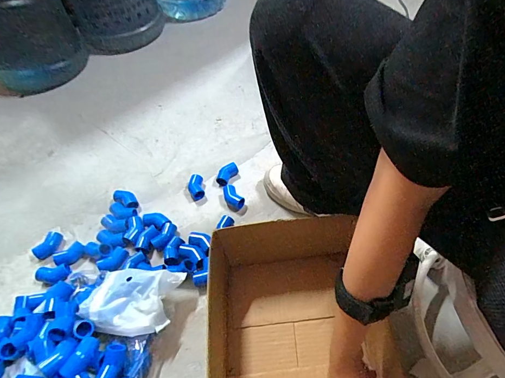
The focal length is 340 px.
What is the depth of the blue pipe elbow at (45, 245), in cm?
63.7
